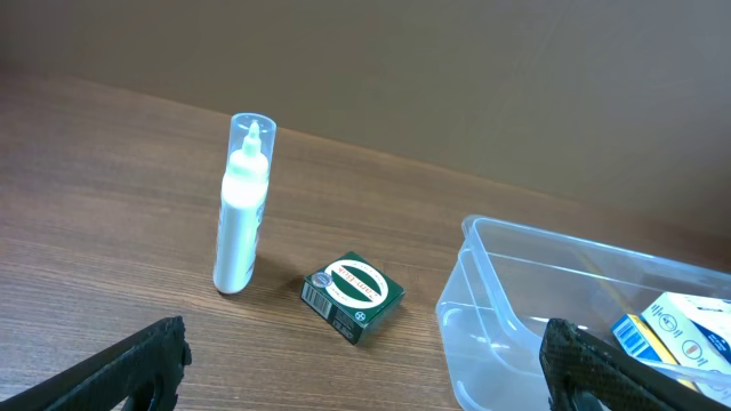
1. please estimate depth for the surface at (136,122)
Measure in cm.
48.0 centimeters
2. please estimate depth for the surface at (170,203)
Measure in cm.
36.7 centimeters
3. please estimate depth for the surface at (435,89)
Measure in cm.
56.8 centimeters
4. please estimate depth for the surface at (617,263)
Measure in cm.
34.1 centimeters
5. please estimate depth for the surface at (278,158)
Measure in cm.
50.7 centimeters
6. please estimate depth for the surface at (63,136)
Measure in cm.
41.2 centimeters
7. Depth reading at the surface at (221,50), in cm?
52.9 centimeters
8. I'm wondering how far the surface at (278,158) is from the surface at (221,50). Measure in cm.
18.2 centimeters
